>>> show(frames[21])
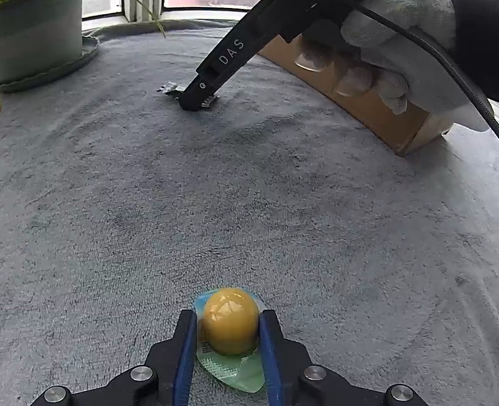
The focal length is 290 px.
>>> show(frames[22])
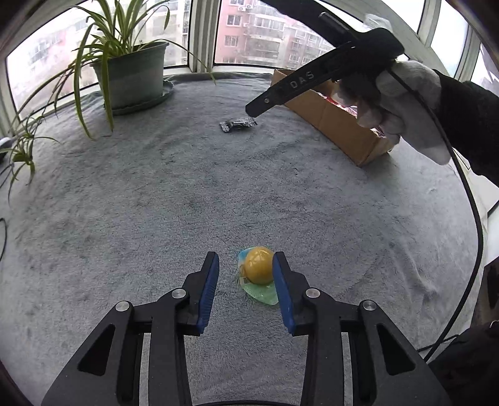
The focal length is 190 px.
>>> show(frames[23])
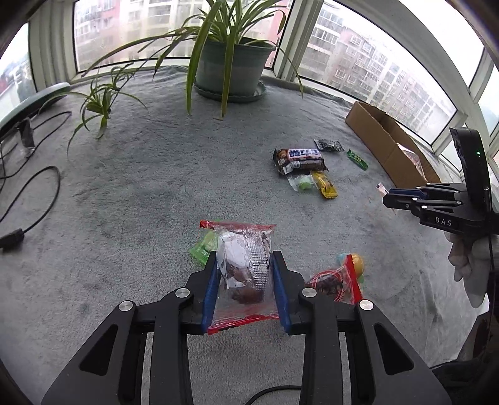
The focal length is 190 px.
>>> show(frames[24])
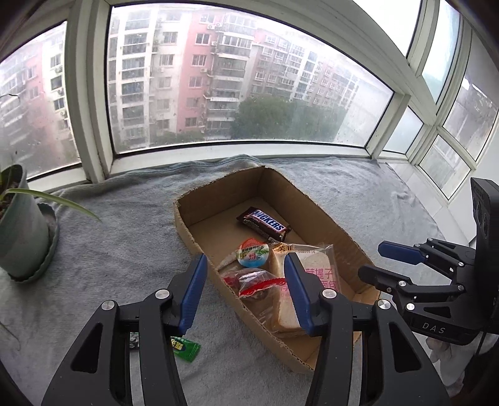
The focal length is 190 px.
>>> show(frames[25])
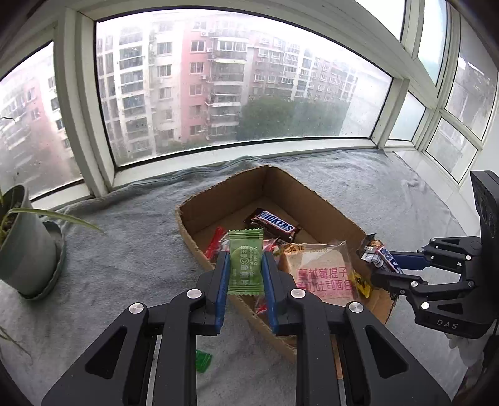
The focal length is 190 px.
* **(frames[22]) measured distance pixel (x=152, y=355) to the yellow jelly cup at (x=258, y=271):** 10.6 cm
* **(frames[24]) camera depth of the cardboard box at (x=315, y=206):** 26.8 cm
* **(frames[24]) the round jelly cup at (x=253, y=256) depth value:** 23.4 cm
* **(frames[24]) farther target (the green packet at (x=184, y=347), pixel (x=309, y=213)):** pixel (x=309, y=213)
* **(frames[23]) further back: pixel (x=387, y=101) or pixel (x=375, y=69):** pixel (x=387, y=101)
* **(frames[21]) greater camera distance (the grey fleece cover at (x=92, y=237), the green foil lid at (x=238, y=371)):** the grey fleece cover
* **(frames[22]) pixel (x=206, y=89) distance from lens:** 34.7 cm
